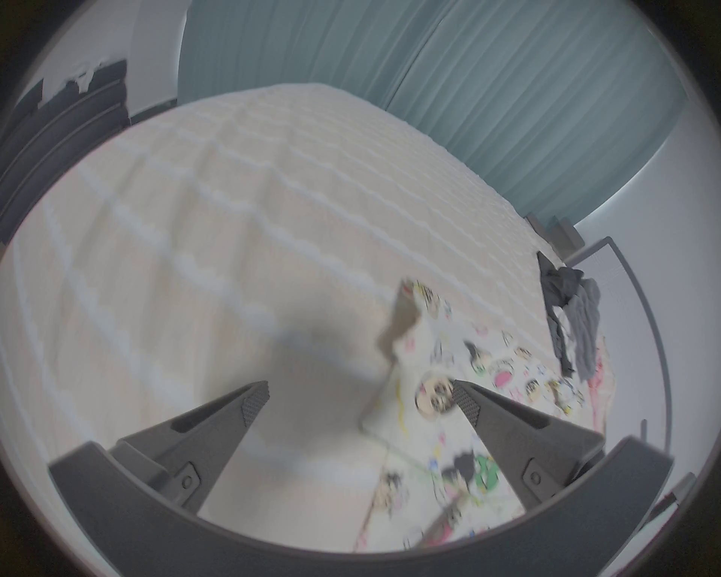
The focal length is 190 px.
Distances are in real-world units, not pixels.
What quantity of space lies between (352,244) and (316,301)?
3.03 inches

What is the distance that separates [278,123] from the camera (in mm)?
272

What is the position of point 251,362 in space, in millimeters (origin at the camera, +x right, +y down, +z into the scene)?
(-70, 47, 111)

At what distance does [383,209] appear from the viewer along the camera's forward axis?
0.255 m

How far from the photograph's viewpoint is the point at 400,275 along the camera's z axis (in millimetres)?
205

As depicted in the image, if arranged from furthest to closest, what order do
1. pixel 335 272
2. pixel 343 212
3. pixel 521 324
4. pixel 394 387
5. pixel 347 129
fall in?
pixel 347 129
pixel 521 324
pixel 343 212
pixel 335 272
pixel 394 387

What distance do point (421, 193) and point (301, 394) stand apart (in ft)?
1.233

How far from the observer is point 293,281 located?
0.151 metres

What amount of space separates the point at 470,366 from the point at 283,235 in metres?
0.231

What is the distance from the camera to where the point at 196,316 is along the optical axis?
0.346 ft

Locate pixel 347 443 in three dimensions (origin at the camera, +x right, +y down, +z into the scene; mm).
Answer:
(-9, 105, 111)

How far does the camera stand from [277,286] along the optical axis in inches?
5.62

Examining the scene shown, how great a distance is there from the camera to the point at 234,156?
188 millimetres

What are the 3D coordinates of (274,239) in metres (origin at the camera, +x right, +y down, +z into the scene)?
(-0.076, -0.044, 0.160)

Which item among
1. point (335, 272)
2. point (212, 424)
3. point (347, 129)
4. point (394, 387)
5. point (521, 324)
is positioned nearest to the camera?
point (212, 424)

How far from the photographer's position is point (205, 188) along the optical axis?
152 mm

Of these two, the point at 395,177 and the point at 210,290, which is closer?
the point at 210,290

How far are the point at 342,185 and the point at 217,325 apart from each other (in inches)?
8.71

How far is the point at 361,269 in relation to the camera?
0.616ft

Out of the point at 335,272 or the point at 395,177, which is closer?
the point at 335,272

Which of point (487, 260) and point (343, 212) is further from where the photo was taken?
point (487, 260)

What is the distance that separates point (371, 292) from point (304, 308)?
0.064 metres

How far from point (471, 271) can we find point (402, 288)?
16.5 centimetres
